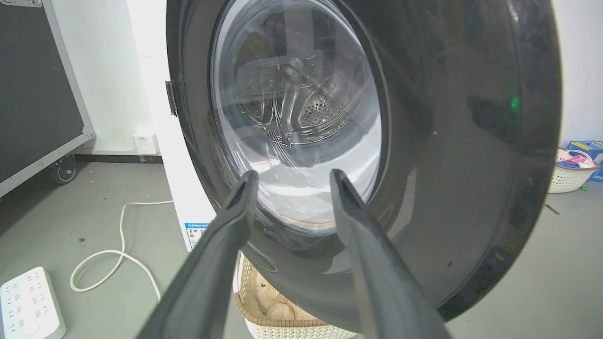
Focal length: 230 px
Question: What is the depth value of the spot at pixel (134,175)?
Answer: The camera is separated from the spot at pixel (134,175) by 102.4 cm.

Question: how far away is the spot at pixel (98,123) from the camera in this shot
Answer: The distance from the camera to the spot at pixel (98,123) is 101.4 cm.

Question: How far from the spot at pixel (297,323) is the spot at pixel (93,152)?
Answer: Taking depth into account, the spot at pixel (93,152) and the spot at pixel (297,323) are 124.9 cm apart.

